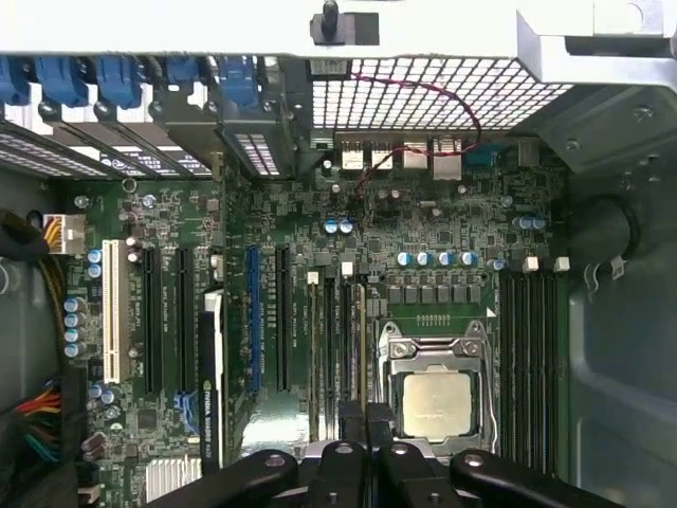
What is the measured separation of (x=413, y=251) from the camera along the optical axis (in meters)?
0.270

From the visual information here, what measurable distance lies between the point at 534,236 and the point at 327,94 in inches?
6.82

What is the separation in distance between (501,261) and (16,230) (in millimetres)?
275

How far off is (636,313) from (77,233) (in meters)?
0.320

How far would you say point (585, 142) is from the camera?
202 mm

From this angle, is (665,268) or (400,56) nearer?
(400,56)

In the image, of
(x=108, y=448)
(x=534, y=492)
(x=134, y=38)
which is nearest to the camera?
(x=534, y=492)

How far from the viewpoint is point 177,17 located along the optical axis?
11.4 centimetres

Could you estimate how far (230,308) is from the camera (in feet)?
0.658

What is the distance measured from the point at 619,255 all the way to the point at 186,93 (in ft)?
0.769

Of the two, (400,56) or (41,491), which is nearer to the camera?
(400,56)

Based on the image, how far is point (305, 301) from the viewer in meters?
0.267

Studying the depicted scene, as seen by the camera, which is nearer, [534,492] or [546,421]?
[534,492]

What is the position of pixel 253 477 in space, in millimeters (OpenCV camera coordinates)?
(-19, 51, 97)

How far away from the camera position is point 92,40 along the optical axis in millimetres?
113

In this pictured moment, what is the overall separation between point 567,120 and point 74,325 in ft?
0.971

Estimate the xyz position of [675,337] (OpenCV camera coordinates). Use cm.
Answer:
(16.2, 3.7, 19.8)

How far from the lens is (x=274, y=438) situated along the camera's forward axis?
265 mm

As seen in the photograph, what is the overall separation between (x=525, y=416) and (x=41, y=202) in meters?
0.328

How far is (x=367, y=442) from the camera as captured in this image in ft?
0.425

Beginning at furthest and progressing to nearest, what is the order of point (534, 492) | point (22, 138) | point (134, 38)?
point (22, 138) > point (134, 38) > point (534, 492)

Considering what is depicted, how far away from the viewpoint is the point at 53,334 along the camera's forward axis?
0.254 m

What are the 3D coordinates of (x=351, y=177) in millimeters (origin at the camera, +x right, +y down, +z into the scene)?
(9, -52, 266)
